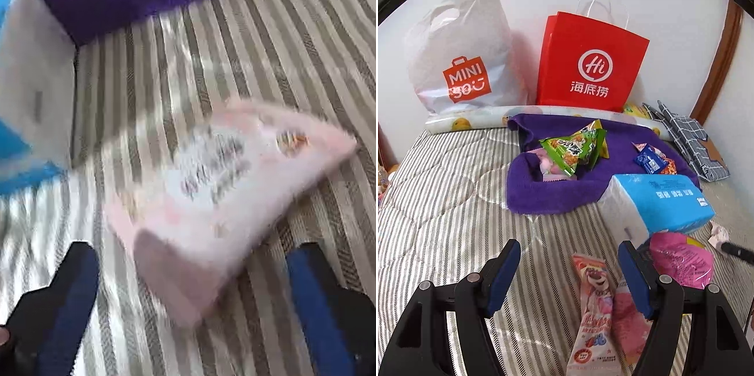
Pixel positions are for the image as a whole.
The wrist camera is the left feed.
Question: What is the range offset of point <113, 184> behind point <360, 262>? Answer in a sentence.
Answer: The front-to-back separation from point <360, 262> back to point <113, 184> is 4.6cm.

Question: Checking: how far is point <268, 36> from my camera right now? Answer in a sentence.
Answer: Point <268, 36> is at a depth of 18.0cm.

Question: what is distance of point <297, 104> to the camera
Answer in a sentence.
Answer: Point <297, 104> appears at a camera distance of 15.6cm.

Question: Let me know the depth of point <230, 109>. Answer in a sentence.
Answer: Looking through the camera, point <230, 109> is about 16.3cm away.

